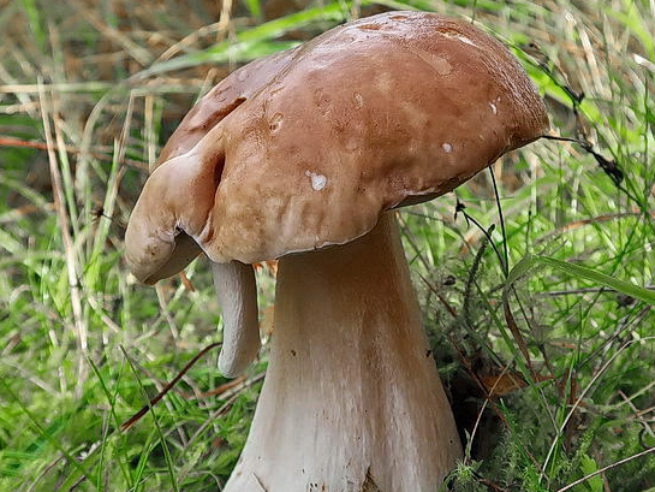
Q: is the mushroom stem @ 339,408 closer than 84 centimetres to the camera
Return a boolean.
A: True
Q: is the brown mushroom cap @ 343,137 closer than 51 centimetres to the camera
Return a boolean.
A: True
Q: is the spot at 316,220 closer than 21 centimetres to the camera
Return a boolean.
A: False
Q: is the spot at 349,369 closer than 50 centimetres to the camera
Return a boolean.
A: True
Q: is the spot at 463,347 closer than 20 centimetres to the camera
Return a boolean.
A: False
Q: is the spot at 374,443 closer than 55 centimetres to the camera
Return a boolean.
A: True
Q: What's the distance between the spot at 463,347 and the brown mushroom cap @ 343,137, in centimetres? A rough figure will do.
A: About 14 centimetres.
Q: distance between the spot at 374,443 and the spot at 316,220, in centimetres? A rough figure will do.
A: About 10 centimetres.
